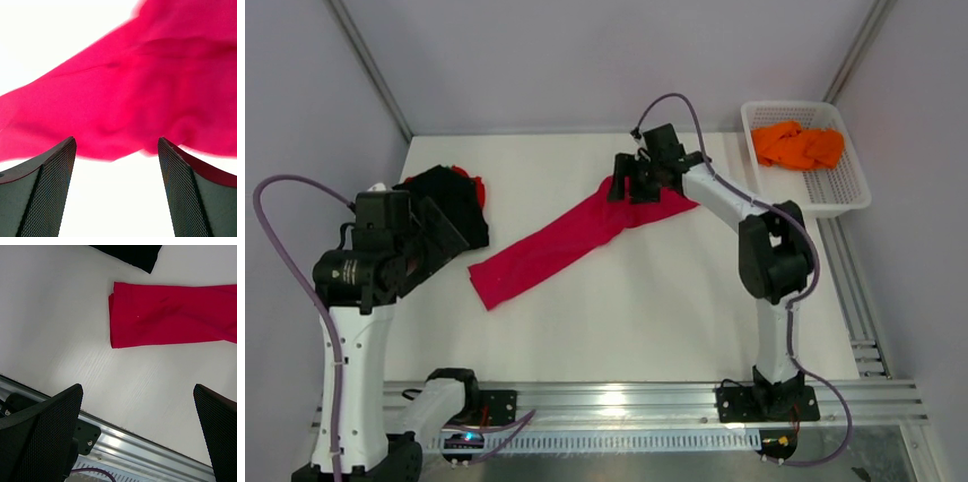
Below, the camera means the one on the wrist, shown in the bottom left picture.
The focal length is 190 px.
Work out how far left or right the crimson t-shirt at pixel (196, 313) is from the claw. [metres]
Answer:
0.128m to the right
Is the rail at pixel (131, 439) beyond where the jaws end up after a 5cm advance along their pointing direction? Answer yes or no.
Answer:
Yes
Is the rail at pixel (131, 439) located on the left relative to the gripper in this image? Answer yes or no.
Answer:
Yes
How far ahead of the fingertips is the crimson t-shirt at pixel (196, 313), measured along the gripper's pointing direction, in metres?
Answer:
0.284m
